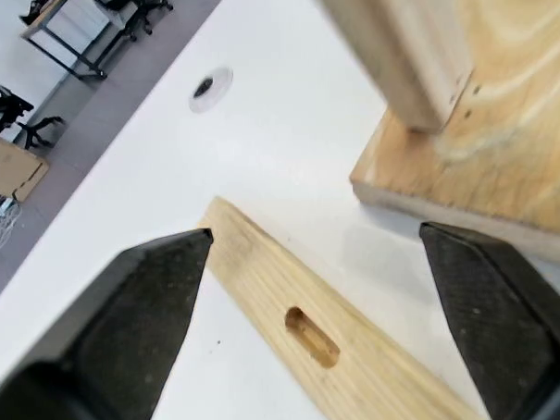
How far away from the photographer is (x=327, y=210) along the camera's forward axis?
0.607 ft

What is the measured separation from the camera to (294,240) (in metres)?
0.185

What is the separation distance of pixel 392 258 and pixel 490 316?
0.297 ft

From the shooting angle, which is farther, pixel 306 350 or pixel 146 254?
pixel 306 350

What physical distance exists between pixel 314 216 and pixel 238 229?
0.176ft

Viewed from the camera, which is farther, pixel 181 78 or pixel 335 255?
pixel 181 78

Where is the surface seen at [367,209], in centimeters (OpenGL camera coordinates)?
(5.5, 0.0, -17.0)

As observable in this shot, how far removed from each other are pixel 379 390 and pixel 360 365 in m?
0.011

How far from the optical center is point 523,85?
0.123 meters

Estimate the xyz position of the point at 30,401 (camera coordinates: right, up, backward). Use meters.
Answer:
(-0.037, -0.029, -0.042)

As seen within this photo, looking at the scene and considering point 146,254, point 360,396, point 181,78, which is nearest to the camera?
point 146,254

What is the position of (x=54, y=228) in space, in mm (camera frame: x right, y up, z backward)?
(-295, -24, -385)

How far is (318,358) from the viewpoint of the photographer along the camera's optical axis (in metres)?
0.128

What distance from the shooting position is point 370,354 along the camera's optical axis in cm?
11.7

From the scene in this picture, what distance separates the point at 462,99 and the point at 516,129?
3.1cm

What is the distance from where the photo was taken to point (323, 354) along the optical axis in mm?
130

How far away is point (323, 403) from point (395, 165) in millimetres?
118

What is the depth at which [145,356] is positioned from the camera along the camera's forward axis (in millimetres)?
63

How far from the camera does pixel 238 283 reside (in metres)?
0.173

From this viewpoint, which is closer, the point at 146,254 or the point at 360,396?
the point at 146,254

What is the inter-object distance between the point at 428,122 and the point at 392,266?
0.075 m

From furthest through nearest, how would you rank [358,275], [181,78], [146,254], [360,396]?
[181,78], [358,275], [360,396], [146,254]

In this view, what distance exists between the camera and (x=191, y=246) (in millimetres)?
87
